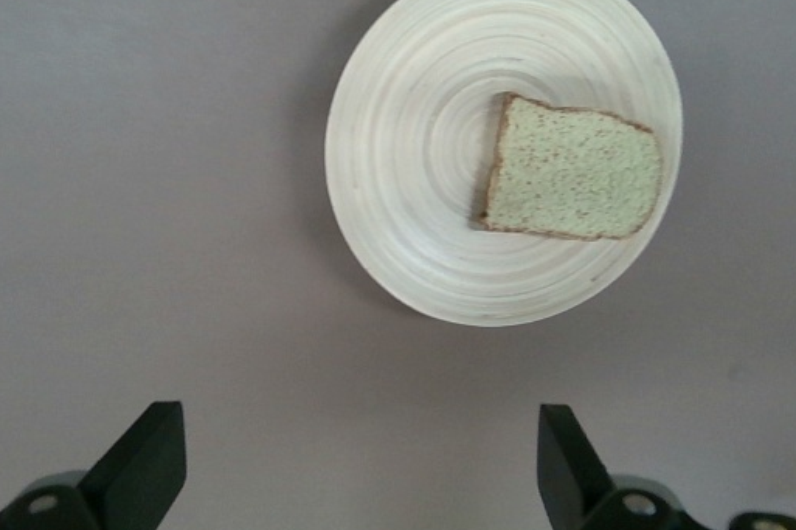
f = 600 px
Prompt: What is the two-direction offset between the gripper axis and the bread slice located at (x=577, y=171)? Answer in a sentence.
Response: The move is 16.1 cm to the right and 6.7 cm up.

Prompt: For alignment with the plate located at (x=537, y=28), how much vertical motion in the tool frame does the gripper need? Tell me briefly.
Response: Approximately 18.3 cm up.

Prompt: How much left-right adjustment before the fingers are lined up with the plate? Tell me briefly.
Response: Probably 12.2 cm to the right.

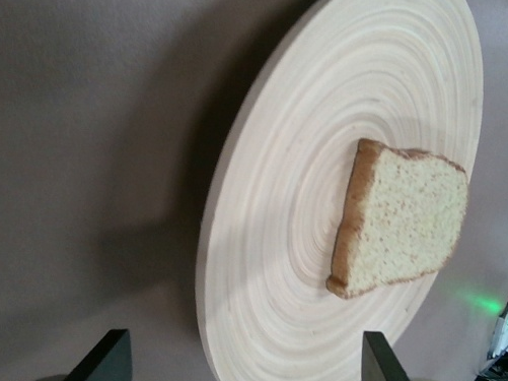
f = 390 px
Prompt: What is the two-direction offset between the gripper axis and the bread slice located at (x=406, y=200)? Answer in a sentence.
Response: The move is 11.5 cm to the right and 5.3 cm up.

